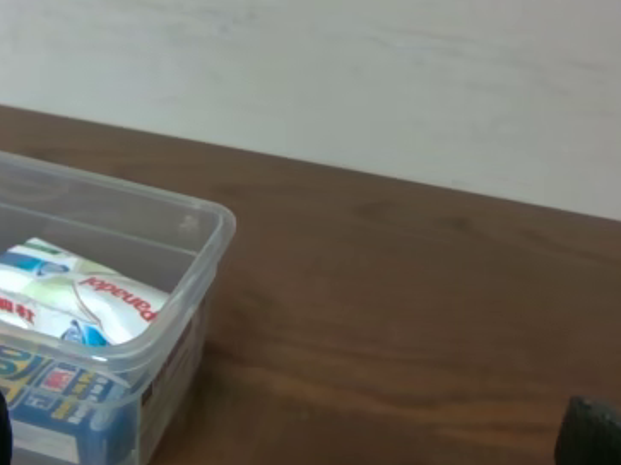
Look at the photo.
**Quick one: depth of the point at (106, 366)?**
About 198 mm

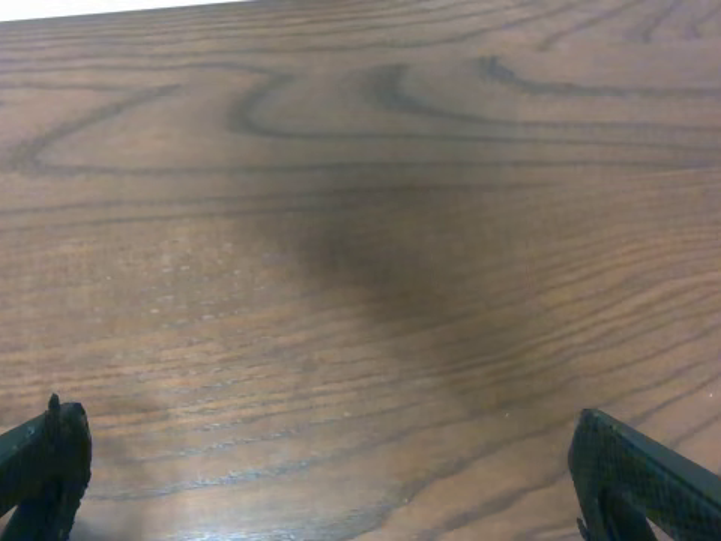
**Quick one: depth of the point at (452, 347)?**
About 275 mm

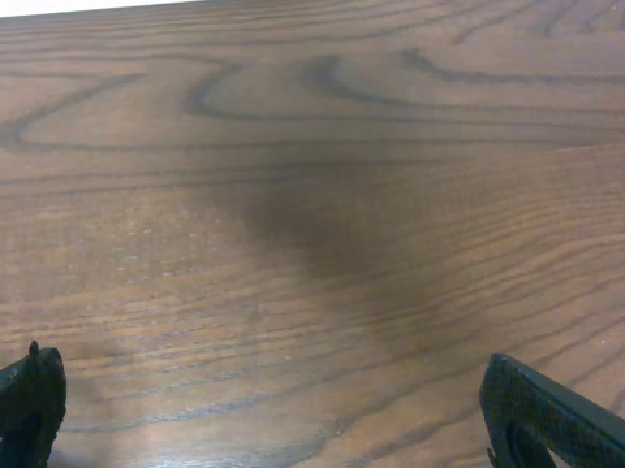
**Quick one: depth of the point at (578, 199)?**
About 314 mm

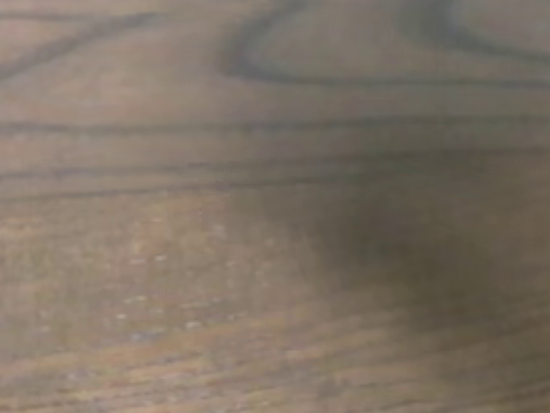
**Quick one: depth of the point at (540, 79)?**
About 303 mm

